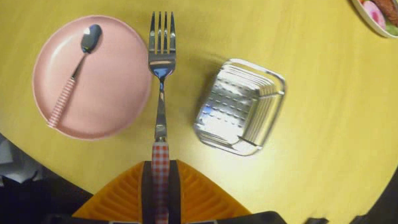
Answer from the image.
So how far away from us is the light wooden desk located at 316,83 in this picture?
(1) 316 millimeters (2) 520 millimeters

(1) 316 millimeters

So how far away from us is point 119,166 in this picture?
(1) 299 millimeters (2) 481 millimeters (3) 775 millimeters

(1) 299 millimeters

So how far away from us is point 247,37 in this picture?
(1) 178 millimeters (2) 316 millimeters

(2) 316 millimeters

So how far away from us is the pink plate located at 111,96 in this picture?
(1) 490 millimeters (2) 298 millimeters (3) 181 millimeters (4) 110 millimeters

(2) 298 millimeters

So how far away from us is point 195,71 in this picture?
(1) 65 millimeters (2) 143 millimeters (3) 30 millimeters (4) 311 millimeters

(4) 311 millimeters

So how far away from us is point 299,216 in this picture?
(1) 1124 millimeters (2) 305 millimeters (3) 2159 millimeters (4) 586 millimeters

(2) 305 millimeters

